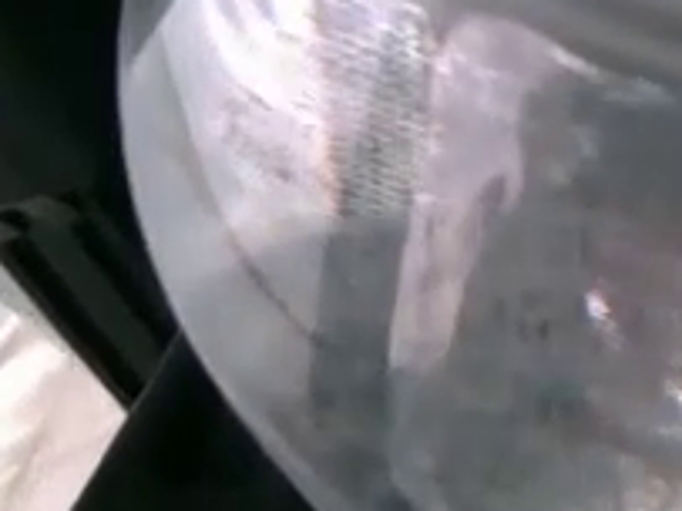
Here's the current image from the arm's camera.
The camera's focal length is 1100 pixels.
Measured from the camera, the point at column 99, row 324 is 31.5 centimetres away.
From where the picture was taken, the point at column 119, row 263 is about 29.9 centimetres away.
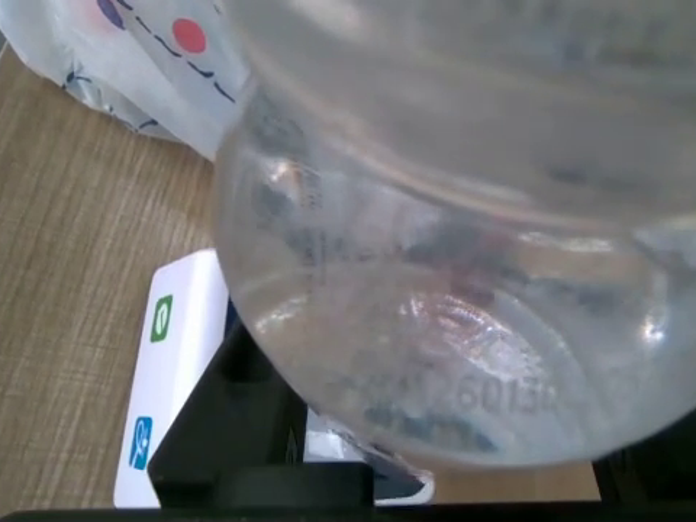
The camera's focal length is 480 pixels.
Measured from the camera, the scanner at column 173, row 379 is 17.3 centimetres away.
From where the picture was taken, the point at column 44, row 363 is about 19.1 centimetres away.
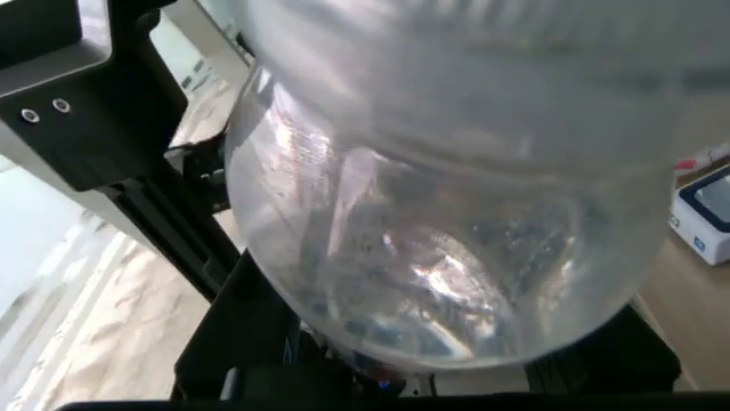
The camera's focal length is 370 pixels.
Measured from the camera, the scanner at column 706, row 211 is 49.0 centimetres away.
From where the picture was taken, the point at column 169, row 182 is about 26.4 centimetres away.
